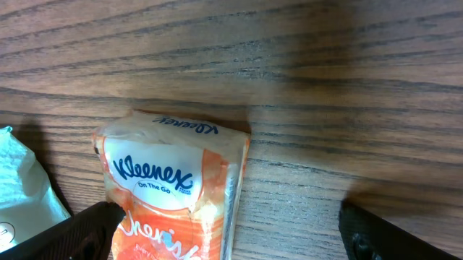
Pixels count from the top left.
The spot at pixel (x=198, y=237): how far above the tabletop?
2.6 cm
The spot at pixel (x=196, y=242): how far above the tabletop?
2.7 cm
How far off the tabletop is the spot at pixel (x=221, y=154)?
1.7 cm
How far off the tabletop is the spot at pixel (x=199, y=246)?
2.7 cm
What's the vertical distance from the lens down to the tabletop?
8.1 cm
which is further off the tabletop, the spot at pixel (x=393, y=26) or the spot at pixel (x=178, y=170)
The spot at pixel (x=178, y=170)
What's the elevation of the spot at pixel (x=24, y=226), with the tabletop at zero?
2.3 cm
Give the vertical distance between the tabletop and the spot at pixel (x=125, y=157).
2.2 cm
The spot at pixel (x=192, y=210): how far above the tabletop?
2.5 cm
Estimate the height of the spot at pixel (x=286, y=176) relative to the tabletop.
0.0 cm
